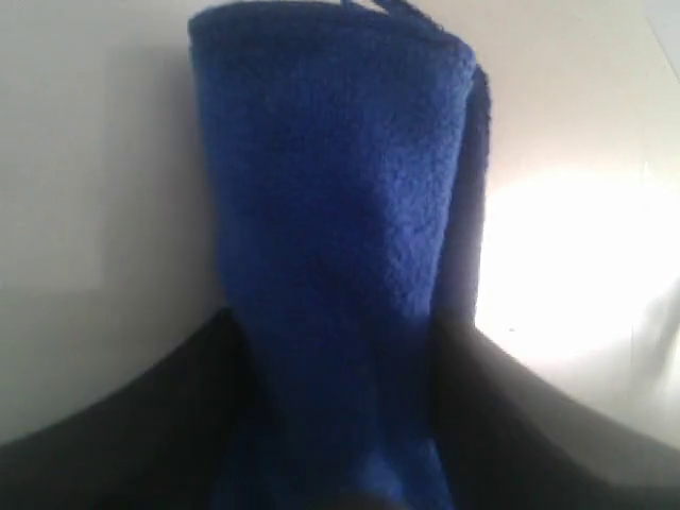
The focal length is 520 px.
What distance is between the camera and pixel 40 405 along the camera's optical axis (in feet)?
0.36

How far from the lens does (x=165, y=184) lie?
0.13 metres

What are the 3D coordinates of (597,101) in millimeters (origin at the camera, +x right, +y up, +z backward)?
(203, 102, -413)

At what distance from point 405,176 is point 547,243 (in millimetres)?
247

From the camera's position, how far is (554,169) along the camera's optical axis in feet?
1.11

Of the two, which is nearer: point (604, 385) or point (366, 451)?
point (366, 451)

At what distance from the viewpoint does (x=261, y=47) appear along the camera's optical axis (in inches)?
4.06

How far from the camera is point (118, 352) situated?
12.1 cm

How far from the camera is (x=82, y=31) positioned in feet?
0.38

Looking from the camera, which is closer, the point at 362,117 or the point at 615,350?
the point at 362,117

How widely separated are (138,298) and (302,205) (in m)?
0.05

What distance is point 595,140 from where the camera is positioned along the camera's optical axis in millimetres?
408

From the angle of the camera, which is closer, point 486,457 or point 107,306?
point 486,457

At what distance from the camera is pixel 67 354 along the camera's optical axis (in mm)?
113

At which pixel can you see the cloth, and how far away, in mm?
[335,213], 112 mm

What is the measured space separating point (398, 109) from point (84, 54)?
0.07 meters

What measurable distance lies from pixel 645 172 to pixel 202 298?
54.2 centimetres

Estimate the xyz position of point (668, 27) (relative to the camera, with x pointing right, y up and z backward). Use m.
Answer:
(0.358, 0.221, -0.570)
